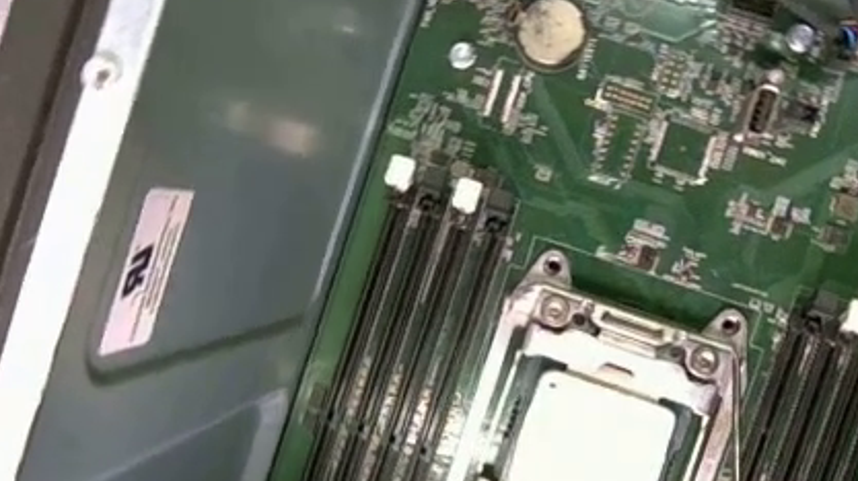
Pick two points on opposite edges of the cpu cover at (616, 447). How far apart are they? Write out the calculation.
Actual size: about 7.6 cm
Opposite edges: (473, 401), (716, 480)
Size in the image = sqrt((716 - 473)^2 + (480 - 401)^2) = 256 px
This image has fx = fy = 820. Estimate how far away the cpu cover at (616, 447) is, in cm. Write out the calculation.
Depth = focal length * actual size / size in the image = 820 * 7.6 / 256 = 24.3 cm
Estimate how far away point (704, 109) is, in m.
0.244
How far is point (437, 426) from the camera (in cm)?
24.9
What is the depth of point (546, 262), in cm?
24.7
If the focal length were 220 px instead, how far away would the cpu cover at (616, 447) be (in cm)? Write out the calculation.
Depth = focal length * actual size / size in the image = 220 * 7.6 / 256 = 6.5 cm
